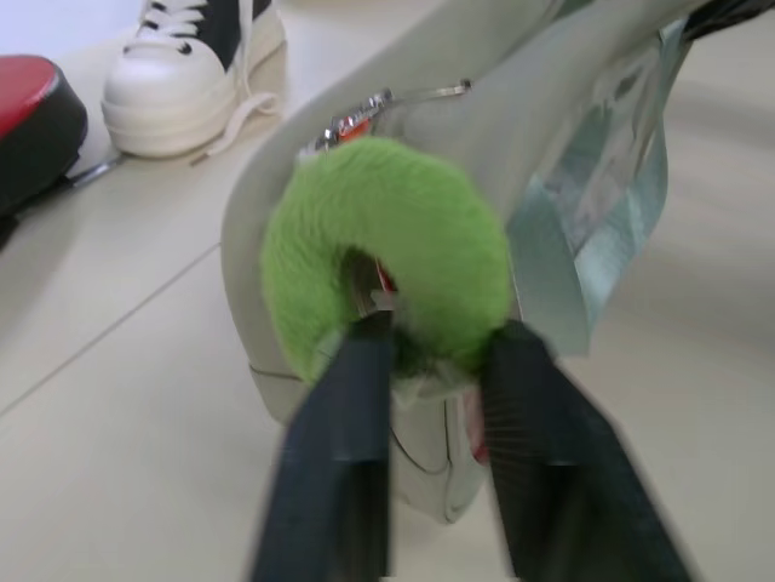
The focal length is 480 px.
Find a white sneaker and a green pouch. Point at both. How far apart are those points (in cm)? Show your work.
White sneaker: pixel (194, 68), depth ≈ 36.1 cm
Green pouch: pixel (533, 135), depth ≈ 11.4 cm
Difference across the image ≈ 22.8 cm
Depth difference = 36.1 - 11.4 = 24.7 cm
Distance = sqrt(difference across the image^2 + depth difference^2) = sqrt(22.8^2 + 24.7^2) = 33.6 cm
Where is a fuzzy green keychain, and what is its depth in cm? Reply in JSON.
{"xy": [400, 237], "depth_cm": 8.1}
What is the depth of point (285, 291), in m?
0.092
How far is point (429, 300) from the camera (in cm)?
8.3
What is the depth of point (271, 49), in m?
0.483
